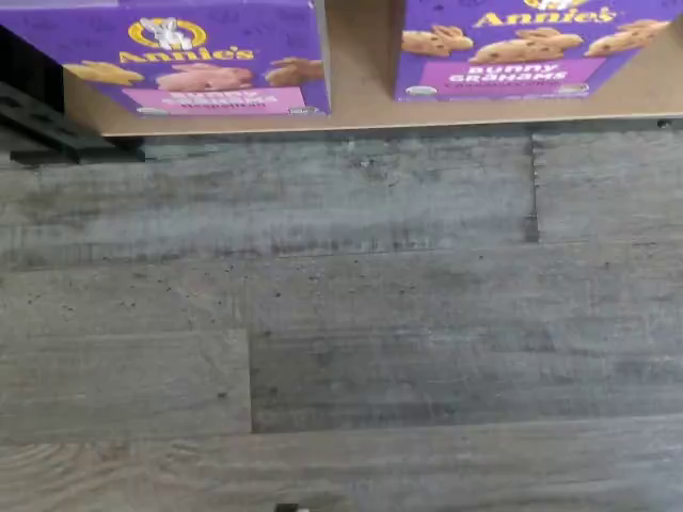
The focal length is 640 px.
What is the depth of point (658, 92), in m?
0.458
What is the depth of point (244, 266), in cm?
53.0
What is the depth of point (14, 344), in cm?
53.4
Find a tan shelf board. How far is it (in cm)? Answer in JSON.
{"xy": [361, 37], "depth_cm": 46.1}
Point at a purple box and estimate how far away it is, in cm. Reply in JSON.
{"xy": [176, 58], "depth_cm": 32.4}
